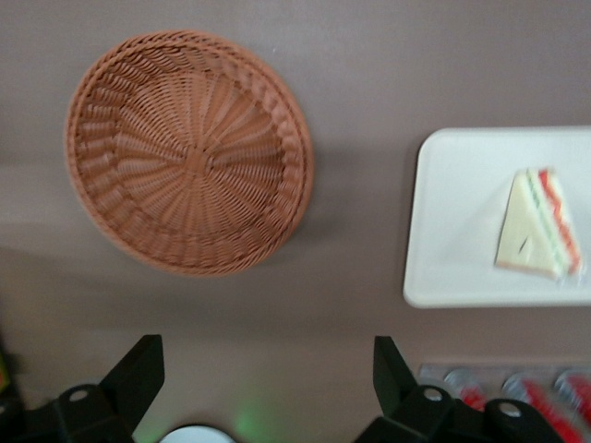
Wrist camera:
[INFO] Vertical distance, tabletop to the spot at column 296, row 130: 5.9 centimetres
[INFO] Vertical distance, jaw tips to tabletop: 34.3 centimetres
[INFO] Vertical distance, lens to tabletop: 47.6 centimetres
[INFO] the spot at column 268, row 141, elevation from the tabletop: 1.7 centimetres
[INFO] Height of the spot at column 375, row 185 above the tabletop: 0.0 centimetres
